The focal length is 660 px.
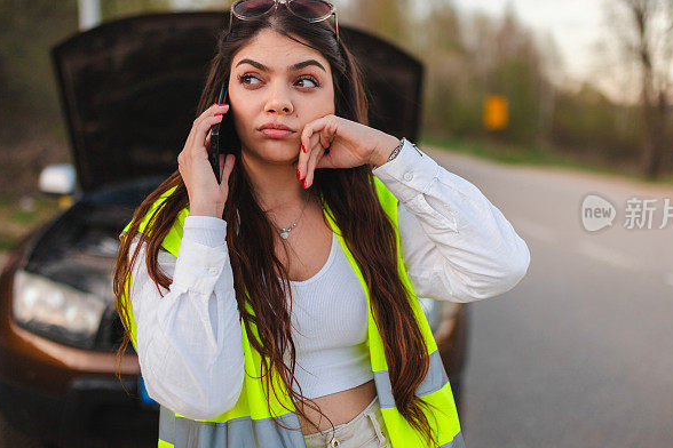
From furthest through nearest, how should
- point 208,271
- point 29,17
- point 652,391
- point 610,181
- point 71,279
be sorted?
point 610,181 → point 29,17 → point 652,391 → point 71,279 → point 208,271

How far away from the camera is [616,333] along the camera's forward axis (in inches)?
193

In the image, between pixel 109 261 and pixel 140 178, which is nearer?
pixel 109 261

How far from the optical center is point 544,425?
3.46 meters

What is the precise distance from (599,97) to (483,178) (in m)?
12.0

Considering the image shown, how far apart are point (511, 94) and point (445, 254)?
42563mm

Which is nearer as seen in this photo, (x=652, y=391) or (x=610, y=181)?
(x=652, y=391)

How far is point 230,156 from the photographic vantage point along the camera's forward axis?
1.53m

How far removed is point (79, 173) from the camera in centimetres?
383

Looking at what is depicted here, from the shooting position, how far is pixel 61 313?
105 inches

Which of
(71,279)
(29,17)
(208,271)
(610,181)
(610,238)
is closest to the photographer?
(208,271)

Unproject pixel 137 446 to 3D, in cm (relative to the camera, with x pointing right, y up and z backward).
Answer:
(-75, -84, -255)

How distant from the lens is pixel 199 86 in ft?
12.1

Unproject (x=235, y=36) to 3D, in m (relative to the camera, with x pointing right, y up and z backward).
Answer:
(-0.24, 0.45, -1.58)

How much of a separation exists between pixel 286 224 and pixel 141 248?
1.15 feet

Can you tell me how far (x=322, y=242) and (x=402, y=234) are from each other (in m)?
0.23

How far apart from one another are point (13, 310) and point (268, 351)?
1721 millimetres

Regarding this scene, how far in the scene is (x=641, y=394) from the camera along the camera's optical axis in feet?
12.4

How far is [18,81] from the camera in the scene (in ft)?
43.7

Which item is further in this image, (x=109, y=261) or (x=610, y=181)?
(x=610, y=181)

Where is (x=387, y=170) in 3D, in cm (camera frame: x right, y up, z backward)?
(12, 12, -152)

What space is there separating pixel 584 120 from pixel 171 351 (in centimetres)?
3794

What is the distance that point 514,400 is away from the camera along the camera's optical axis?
378 centimetres
